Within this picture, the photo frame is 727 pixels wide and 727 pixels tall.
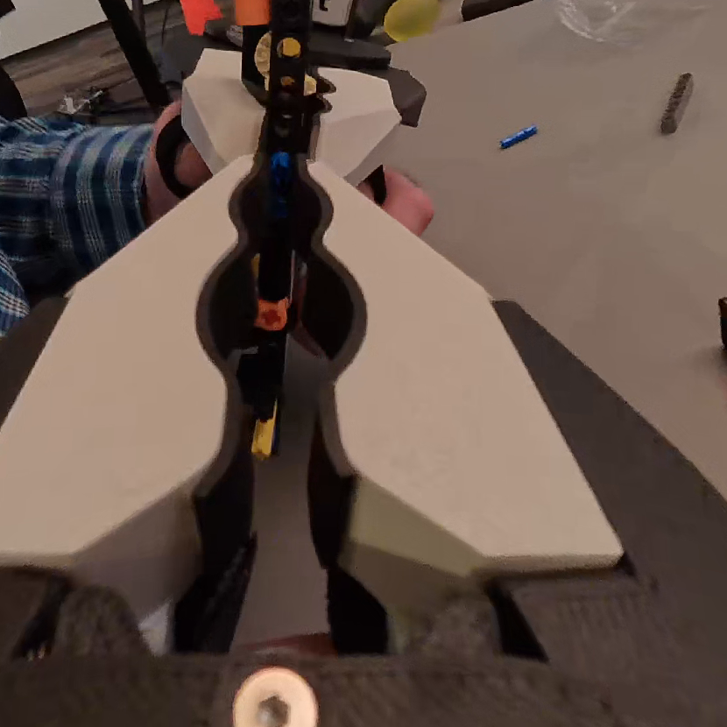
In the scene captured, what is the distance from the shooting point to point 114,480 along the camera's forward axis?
0.071 m

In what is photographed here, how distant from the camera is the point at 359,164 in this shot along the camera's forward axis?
17.2cm

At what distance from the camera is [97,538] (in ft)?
0.217

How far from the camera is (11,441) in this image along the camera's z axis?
0.073 m

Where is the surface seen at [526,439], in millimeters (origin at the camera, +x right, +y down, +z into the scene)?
(17, 7, 80)

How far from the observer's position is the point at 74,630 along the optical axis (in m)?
0.061

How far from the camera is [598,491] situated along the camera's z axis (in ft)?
0.251

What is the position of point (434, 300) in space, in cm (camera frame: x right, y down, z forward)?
(0.9, -0.9, 9.5)

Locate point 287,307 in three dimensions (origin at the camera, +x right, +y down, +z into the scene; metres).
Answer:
(-0.017, -0.013, 0.149)

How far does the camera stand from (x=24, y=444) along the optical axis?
73 millimetres

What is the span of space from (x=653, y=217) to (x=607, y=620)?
30.8cm

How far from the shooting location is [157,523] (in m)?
0.069

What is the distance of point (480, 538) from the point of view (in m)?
0.071
